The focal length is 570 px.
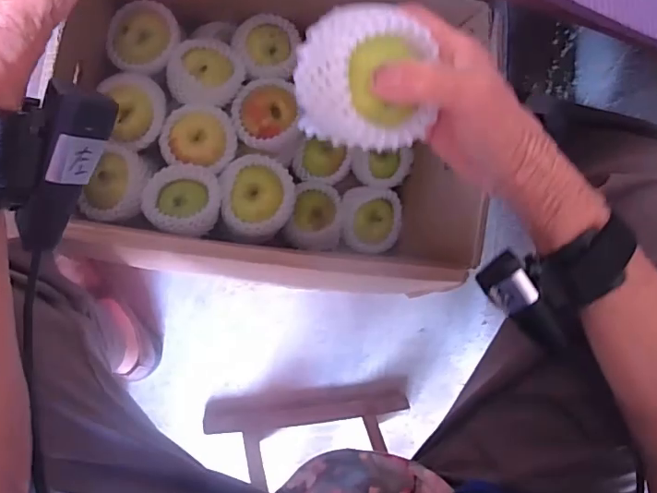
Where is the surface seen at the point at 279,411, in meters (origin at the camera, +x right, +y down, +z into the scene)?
(-0.062, 0.210, 0.699)

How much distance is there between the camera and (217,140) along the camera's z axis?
0.584 m

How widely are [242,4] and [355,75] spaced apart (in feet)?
1.129

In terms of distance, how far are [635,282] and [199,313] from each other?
535mm

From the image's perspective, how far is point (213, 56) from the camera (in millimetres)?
577

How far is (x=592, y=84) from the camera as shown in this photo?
576 millimetres

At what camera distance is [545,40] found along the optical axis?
0.684 m

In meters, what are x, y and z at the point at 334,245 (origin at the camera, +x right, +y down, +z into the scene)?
(0.007, -0.001, 0.679)

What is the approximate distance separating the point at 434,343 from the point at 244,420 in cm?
27.6

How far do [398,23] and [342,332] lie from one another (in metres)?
0.510

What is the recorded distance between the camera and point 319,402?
0.715 m

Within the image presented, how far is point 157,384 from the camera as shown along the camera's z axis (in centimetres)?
68.3

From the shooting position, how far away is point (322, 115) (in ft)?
0.946

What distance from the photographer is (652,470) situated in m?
0.285

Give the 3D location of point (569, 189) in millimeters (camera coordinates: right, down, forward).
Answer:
(129, -30, 282)

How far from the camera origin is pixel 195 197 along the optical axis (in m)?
0.562
